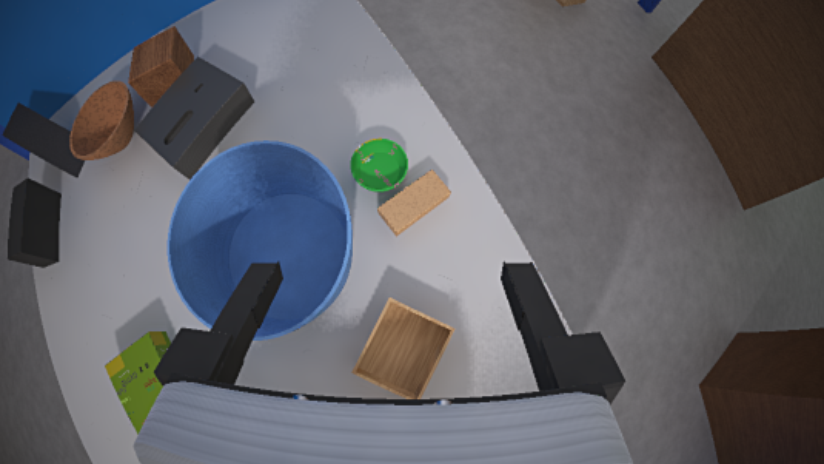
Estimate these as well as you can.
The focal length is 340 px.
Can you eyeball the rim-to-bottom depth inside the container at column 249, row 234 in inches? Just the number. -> 3
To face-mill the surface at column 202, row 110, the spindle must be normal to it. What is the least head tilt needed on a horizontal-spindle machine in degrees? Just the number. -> 90
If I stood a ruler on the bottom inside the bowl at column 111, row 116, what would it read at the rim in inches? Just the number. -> 2
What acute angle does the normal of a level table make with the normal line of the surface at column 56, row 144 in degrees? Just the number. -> 35
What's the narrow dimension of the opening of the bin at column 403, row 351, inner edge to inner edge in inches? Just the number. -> 2
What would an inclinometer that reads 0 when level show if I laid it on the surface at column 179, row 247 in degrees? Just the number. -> 86
